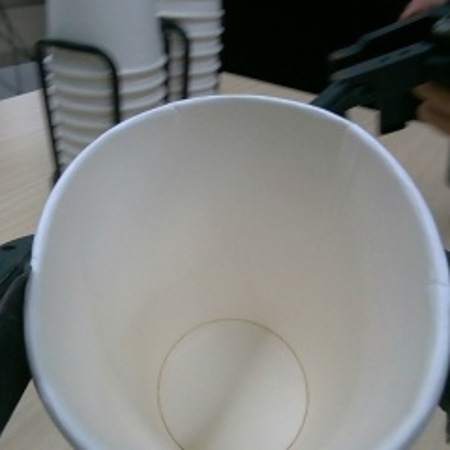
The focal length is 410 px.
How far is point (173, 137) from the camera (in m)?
0.099
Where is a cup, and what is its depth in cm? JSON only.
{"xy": [231, 282], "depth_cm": 14.0}
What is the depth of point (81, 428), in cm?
6.4
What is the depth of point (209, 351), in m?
0.162
